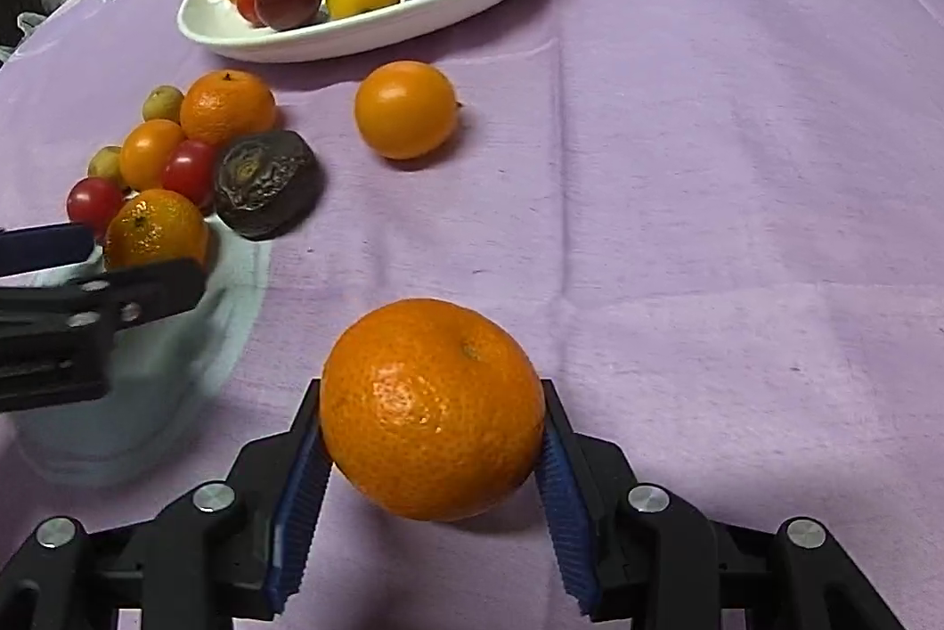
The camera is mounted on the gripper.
- Can you estimate how wide the mandarin at pixel (x=433, y=408) actually is? Use m. Return JSON.
- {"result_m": 0.042}
- Let me know the depth of the mandarin at pixel (x=433, y=408). Use m. Return JSON.
- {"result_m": 0.091}
